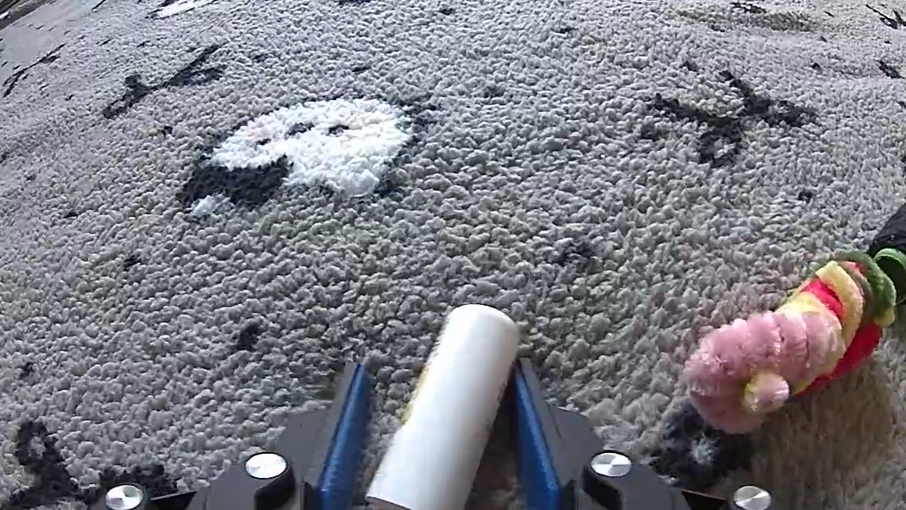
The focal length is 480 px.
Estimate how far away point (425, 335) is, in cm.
12.4
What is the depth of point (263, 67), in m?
0.219
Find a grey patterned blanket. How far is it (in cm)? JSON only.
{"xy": [233, 158], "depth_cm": 17.7}
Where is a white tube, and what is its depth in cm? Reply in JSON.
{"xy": [424, 479], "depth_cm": 8.7}
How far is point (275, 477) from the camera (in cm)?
7.2
